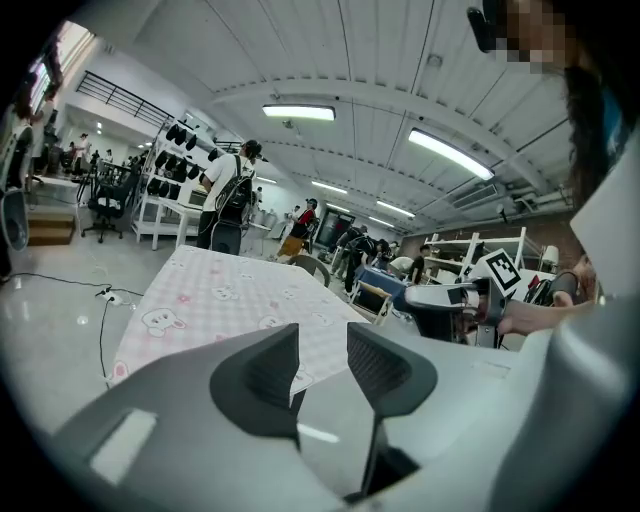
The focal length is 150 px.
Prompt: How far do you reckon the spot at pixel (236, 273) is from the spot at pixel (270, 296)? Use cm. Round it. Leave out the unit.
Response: 19

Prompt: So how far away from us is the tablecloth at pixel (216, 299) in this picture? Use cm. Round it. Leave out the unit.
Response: 36

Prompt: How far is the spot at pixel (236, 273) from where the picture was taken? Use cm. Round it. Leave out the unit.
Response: 56

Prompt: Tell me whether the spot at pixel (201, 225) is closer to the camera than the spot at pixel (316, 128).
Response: Yes.

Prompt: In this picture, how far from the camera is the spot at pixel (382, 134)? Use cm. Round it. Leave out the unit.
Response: 200

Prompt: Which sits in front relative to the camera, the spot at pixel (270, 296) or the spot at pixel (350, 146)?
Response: spot at pixel (270, 296)

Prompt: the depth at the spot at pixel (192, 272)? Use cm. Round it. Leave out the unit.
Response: 42

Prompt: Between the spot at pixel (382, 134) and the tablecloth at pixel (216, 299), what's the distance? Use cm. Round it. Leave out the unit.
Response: 295

